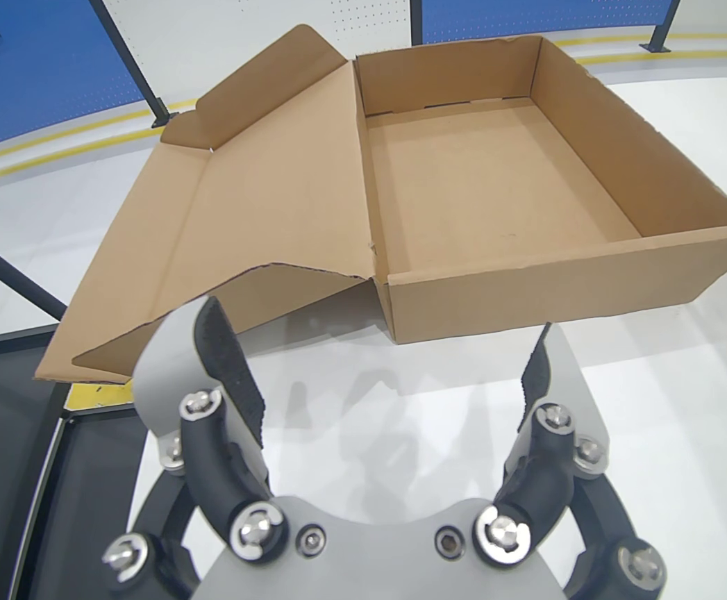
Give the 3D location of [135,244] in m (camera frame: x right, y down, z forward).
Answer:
(-0.224, -0.054, 0.324)

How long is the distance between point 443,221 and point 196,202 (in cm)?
27.5

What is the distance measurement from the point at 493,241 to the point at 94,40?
7.273 ft

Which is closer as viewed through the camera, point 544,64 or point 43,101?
point 544,64

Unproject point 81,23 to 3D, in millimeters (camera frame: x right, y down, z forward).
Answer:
(-1314, -1286, 1452)

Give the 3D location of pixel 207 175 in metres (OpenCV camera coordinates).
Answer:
(-0.185, -0.148, 0.396)

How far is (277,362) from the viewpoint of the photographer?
23.5 centimetres

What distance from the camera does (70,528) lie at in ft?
1.640

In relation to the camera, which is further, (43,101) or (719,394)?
(43,101)

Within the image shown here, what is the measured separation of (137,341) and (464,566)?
8.61 inches

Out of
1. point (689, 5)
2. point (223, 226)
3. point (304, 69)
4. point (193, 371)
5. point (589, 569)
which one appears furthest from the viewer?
point (689, 5)

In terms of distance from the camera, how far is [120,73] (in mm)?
1652

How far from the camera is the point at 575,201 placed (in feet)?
0.941

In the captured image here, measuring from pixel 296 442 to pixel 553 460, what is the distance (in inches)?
6.43

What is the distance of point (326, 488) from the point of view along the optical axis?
0.185 meters

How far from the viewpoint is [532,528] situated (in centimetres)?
5.9

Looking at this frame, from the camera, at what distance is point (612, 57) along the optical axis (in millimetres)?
1692

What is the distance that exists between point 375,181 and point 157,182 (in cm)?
25.0

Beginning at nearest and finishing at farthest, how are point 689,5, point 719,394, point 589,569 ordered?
1. point 589,569
2. point 719,394
3. point 689,5

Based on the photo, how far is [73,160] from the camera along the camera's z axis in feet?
5.911

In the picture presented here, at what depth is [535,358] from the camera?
0.347 ft

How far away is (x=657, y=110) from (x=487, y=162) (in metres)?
0.240

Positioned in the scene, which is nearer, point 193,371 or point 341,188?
point 193,371
